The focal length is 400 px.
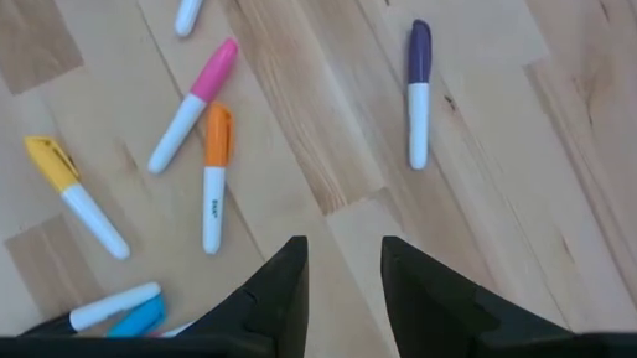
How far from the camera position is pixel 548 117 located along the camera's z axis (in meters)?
0.260

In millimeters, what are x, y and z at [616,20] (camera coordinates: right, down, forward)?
(192, -102, 263)

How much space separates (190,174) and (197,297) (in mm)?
75

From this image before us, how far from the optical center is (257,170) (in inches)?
9.58

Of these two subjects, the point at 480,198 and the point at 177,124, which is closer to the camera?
the point at 177,124

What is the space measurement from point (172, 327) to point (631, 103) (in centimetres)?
32.3

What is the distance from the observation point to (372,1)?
249 mm

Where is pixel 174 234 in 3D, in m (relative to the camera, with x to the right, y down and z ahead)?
(-0.087, 0.034, 0.239)

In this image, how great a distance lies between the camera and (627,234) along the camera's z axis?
0.265 m

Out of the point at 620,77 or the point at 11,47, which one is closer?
the point at 11,47

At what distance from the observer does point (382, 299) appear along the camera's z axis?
0.251m

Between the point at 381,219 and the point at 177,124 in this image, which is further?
the point at 381,219

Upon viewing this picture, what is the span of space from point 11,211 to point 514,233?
1.012 feet

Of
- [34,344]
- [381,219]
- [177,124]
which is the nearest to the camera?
[34,344]

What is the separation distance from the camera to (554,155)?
0.854 ft

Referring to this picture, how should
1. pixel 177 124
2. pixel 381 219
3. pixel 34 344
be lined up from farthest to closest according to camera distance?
pixel 381 219 → pixel 177 124 → pixel 34 344

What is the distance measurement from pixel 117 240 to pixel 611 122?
1.037 feet

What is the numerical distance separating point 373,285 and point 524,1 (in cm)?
20.3

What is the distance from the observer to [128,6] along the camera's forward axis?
0.774 ft

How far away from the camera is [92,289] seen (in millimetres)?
235

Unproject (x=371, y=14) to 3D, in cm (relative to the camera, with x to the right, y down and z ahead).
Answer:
(3.2, -10.2, 24.9)

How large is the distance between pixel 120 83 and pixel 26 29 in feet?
0.209

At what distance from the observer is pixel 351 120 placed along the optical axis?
0.248 m
